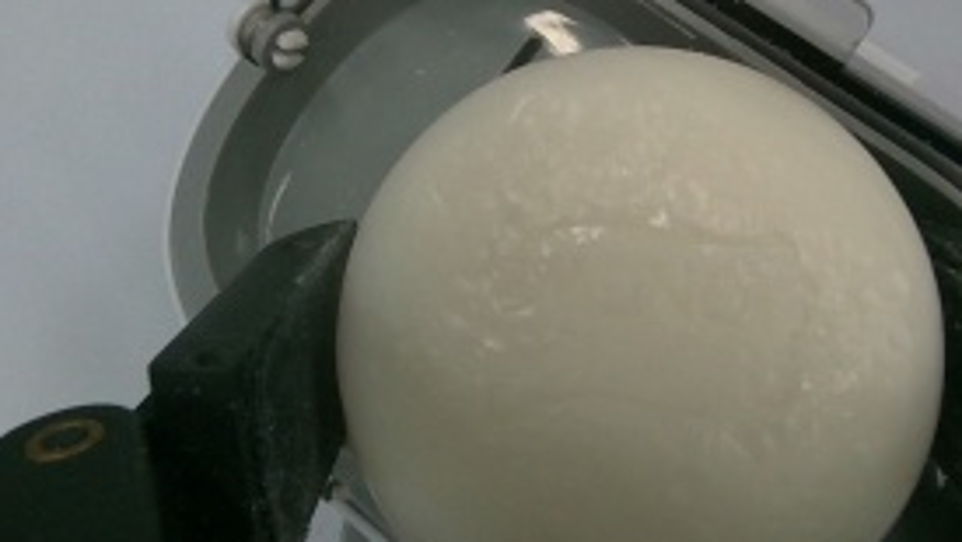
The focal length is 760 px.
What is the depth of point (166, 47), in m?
0.170
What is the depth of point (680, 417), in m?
0.070
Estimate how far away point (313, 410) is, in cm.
7.8
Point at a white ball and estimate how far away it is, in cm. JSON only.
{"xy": [638, 337], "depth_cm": 7.1}
